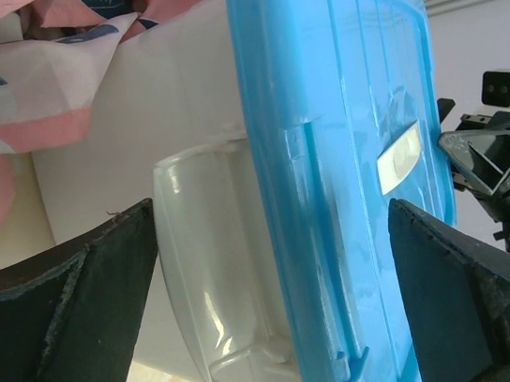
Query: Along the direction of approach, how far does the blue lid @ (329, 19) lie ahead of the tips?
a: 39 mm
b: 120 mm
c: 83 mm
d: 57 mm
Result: d
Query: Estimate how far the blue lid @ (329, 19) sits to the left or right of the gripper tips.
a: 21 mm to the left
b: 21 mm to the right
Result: b
